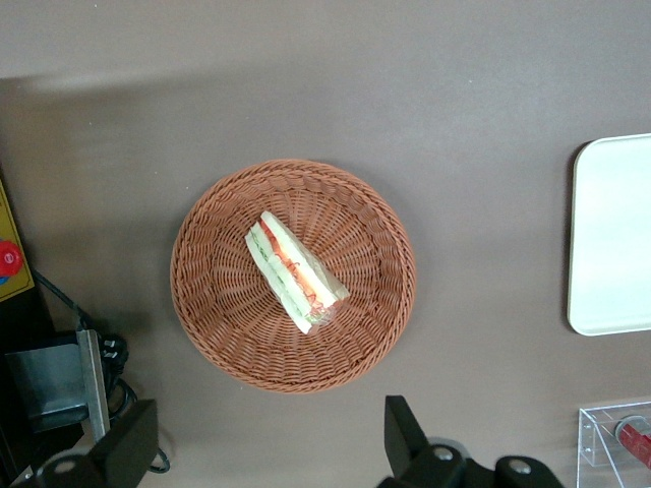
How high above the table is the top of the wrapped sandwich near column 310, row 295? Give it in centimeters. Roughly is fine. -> About 13 centimeters.
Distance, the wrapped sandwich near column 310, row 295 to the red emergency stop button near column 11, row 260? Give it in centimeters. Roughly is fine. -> About 35 centimeters.
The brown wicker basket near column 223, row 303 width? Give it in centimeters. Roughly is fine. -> About 29 centimeters.
